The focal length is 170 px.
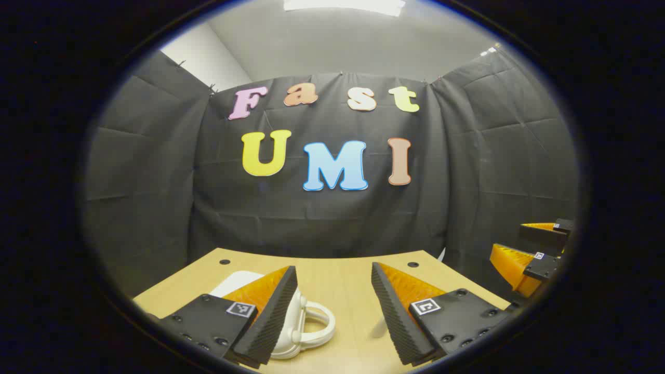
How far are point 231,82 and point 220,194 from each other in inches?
65.79

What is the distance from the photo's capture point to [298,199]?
3.498 ft

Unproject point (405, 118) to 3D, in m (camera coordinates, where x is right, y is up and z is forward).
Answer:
(0.565, 0.629, 1.091)

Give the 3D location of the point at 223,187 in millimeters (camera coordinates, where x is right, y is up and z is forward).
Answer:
(-833, 25, 1072)

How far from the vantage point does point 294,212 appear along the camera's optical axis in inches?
41.82

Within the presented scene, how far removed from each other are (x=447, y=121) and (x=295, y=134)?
1204 mm

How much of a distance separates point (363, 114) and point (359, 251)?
1106mm

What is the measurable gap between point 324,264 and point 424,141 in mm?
1183

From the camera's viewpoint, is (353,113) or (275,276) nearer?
(275,276)

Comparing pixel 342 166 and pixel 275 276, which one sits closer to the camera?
pixel 275 276

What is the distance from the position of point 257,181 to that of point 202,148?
706 millimetres

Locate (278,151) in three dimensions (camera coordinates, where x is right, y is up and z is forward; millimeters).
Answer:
(-370, 302, 1073)

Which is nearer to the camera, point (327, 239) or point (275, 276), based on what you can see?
point (275, 276)

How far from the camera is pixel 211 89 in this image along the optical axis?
3.517 ft

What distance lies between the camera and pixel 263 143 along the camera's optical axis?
42.34 inches

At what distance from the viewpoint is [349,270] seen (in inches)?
29.13

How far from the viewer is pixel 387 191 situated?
1.073 meters

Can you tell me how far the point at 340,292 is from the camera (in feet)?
1.794

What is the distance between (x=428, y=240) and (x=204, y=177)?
6.122ft

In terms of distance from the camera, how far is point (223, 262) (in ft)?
2.230

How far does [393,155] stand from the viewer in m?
1.081
